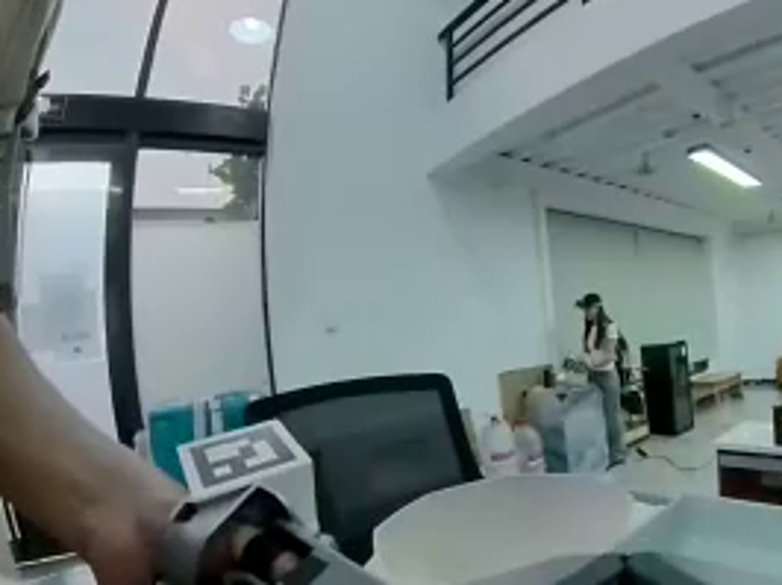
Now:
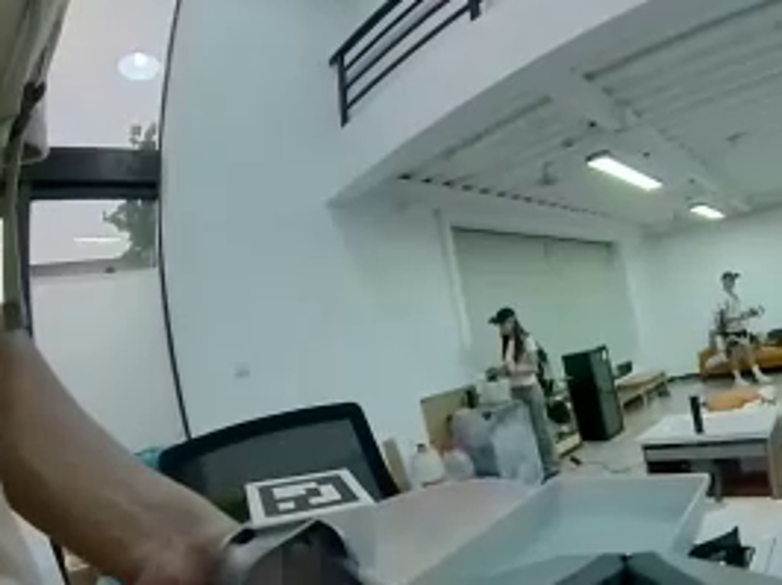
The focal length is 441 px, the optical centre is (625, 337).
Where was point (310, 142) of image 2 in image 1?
[414, 114]
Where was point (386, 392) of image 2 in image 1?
[470, 367]
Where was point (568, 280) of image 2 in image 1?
[656, 271]
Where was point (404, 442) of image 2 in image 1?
[478, 412]
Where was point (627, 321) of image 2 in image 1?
[710, 318]
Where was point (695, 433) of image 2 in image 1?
[773, 444]
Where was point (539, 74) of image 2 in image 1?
[649, 62]
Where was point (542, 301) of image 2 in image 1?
[628, 289]
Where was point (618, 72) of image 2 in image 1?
[728, 64]
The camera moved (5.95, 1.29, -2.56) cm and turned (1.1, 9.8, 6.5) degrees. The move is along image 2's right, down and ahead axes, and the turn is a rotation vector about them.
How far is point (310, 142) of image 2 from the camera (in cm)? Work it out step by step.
Match in image 1: (414, 114)
Lens distortion: too large to triangulate
Depth by eye ≈ 278.7 cm
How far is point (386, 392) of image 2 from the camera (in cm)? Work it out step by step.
Match in image 1: (470, 367)
Lens distortion: too large to triangulate
Depth by eye ≈ 316.9 cm
